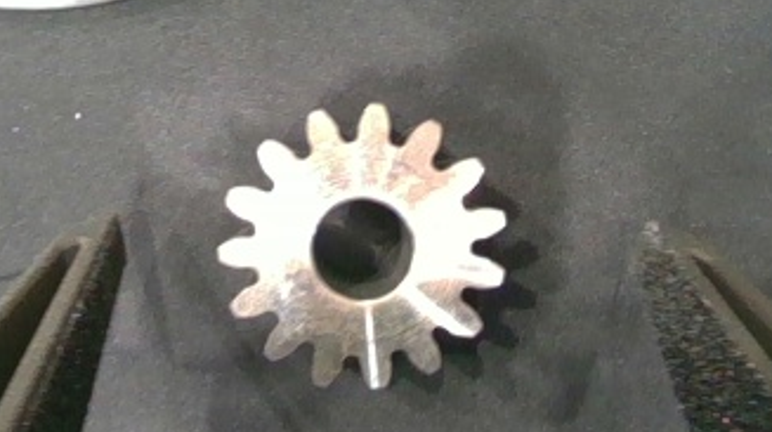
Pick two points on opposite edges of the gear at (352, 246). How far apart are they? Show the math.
Physical size ≈ 3.8 cm
Endpoints: (220, 246), (470, 246)
Size in the image = 470 - 220 = 250 px
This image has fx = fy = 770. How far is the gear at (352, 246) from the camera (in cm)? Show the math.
Distance from the camera = focal length × physical size / size in the image = 770 × 3.8 / 250 = 11.7 cm
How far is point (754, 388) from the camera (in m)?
0.089
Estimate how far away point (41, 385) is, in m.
0.087
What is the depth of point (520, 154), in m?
0.133
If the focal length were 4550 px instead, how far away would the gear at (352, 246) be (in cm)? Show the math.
Distance from the camera = focal length × physical size / size in the image = 4550 × 3.8 / 250 = 69.2 cm
